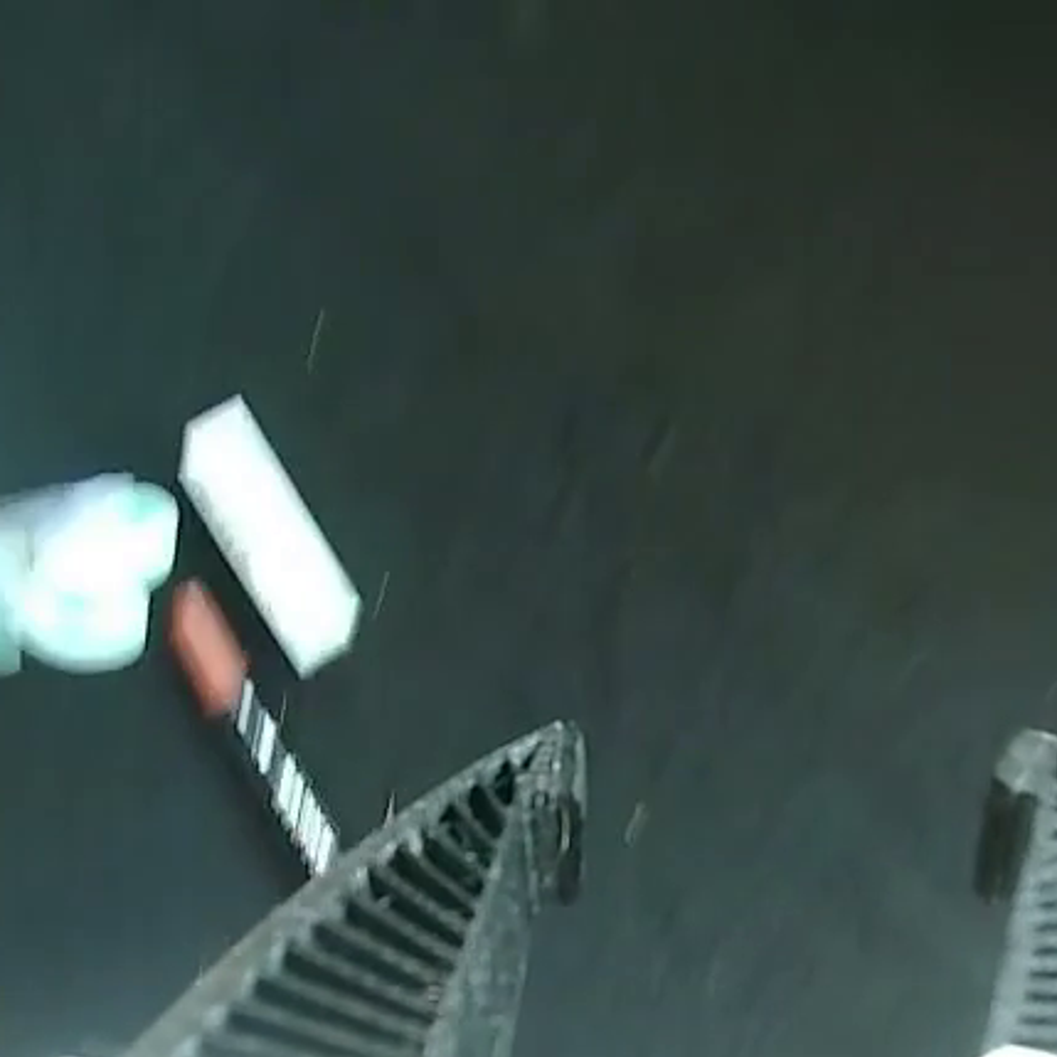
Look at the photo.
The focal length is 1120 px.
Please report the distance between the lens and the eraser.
30.8 cm.
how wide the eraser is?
2.5 cm.
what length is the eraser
7.6 cm.
